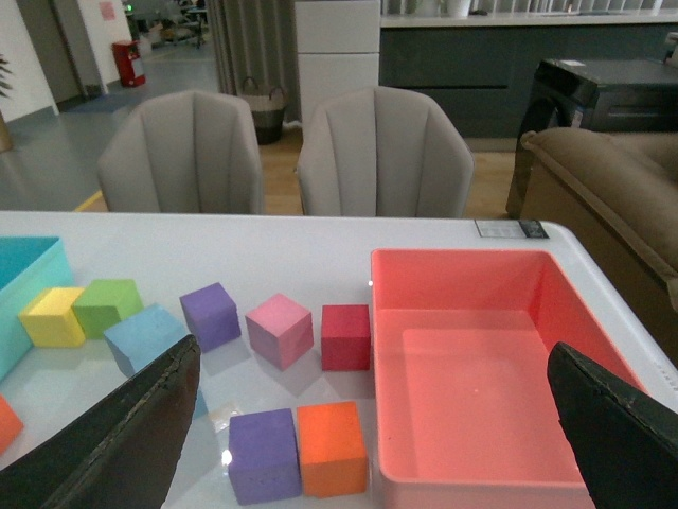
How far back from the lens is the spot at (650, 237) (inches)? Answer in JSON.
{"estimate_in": 39.3}
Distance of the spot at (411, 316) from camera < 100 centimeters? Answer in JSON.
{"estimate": true}
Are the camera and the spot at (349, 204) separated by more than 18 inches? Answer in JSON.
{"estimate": true}
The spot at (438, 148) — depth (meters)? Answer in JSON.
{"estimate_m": 1.080}
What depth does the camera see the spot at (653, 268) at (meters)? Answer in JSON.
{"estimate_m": 0.967}
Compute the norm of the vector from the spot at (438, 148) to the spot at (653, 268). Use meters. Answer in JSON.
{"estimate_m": 0.574}
